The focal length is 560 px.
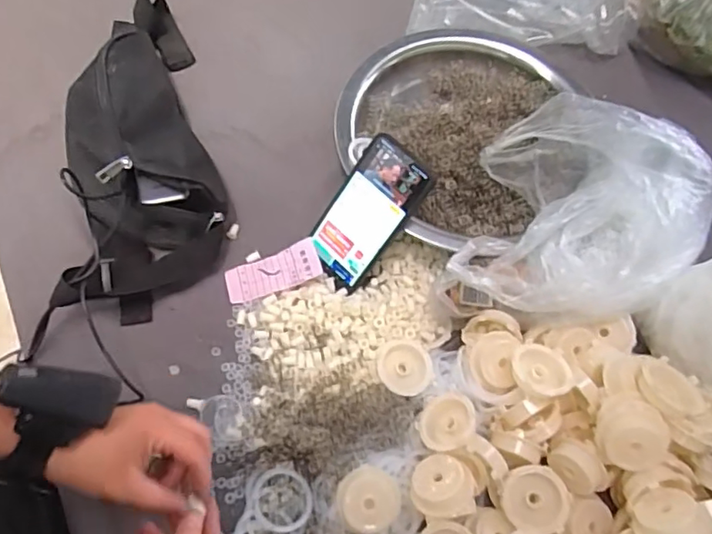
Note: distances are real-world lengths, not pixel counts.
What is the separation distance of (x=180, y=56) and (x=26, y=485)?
1.710 ft

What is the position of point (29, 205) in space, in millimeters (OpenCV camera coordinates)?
(-361, -68, 611)

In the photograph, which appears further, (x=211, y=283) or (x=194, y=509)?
(x=211, y=283)

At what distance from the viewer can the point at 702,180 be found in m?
0.556

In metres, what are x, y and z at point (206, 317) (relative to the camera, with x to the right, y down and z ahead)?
(-0.156, 0.052, 0.582)

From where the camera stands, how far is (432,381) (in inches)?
21.45

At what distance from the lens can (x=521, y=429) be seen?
1.639 ft

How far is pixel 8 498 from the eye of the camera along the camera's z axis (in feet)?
1.573

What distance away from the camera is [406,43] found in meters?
0.689

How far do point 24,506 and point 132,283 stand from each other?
0.709ft

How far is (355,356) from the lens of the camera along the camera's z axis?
1.839ft

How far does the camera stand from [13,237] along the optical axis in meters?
0.602

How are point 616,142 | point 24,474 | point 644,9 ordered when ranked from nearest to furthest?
point 24,474 → point 616,142 → point 644,9

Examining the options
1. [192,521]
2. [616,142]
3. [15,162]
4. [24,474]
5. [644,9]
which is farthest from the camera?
[644,9]

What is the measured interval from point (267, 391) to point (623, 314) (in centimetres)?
35.5

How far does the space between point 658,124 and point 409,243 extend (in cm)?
27.5

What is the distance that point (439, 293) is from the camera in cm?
52.9

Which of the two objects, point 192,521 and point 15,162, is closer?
point 192,521

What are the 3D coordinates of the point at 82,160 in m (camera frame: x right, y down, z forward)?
(-0.286, -0.111, 0.579)

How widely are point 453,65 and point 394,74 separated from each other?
7.6 centimetres

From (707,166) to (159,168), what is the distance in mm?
553

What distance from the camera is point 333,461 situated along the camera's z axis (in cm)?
49.9
